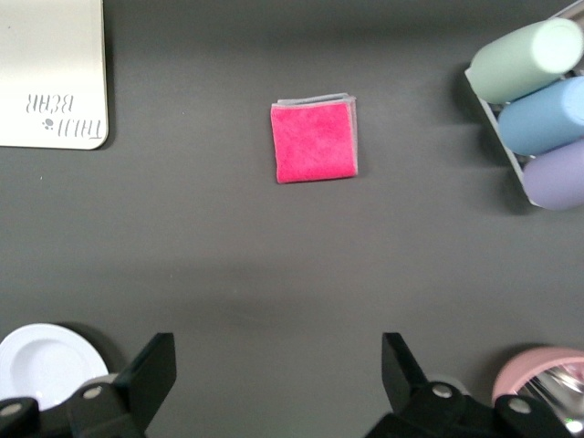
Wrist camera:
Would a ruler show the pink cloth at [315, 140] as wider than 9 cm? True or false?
true
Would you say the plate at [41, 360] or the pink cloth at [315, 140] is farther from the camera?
the plate
